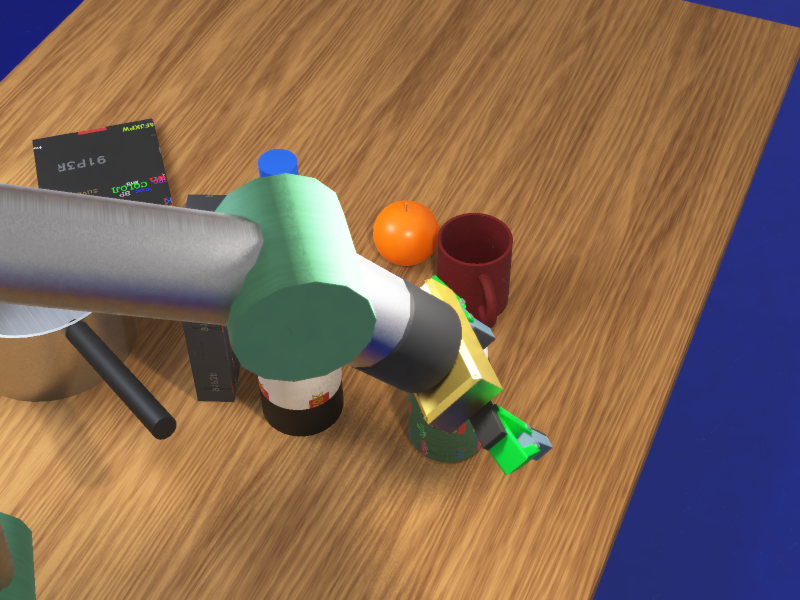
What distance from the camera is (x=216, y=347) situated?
1155 millimetres

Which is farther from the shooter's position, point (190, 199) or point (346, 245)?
point (190, 199)

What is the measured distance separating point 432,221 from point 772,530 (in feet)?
3.555

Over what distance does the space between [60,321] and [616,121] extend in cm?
65.7

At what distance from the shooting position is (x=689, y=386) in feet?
7.556

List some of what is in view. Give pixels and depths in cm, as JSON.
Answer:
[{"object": "mug", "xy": [476, 247], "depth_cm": 129.7}]

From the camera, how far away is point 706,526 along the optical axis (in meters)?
2.108

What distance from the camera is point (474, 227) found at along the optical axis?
1.276 m

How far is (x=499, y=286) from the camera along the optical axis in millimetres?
1251

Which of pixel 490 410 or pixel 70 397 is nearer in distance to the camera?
pixel 490 410

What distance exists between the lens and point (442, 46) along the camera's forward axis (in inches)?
62.20

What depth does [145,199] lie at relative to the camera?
138.0cm

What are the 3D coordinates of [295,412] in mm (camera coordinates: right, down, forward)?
(-94, 101, 1160)

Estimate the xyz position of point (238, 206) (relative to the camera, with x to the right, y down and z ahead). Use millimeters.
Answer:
(-90, -52, 723)

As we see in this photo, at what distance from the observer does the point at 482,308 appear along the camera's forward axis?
1.258 m

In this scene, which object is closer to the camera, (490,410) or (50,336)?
(490,410)

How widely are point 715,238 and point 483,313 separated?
0.279m

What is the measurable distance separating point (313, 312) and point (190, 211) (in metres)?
0.087
